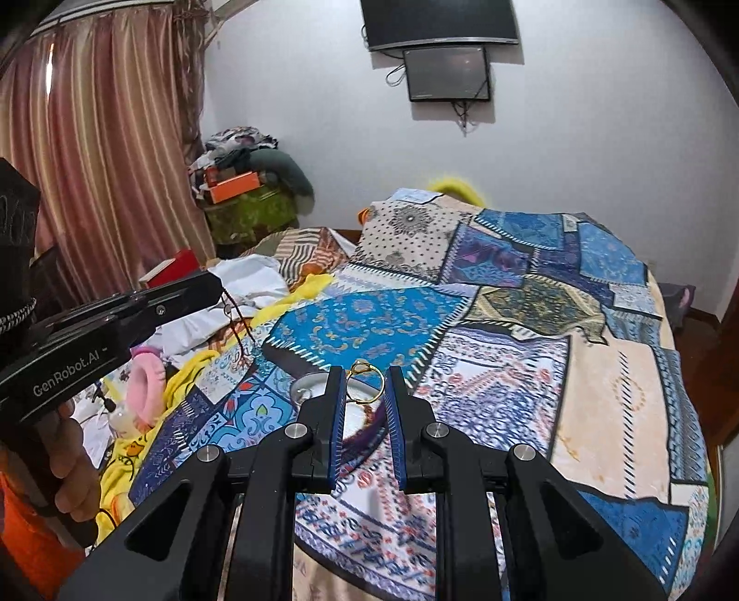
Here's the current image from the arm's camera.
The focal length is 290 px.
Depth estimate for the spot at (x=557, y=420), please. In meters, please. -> 0.20
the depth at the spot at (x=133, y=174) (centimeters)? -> 121
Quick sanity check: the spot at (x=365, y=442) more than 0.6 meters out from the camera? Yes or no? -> No.
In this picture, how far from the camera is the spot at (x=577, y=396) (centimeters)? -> 22
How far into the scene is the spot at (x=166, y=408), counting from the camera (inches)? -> 21
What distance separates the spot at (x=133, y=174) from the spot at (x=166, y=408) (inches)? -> 63
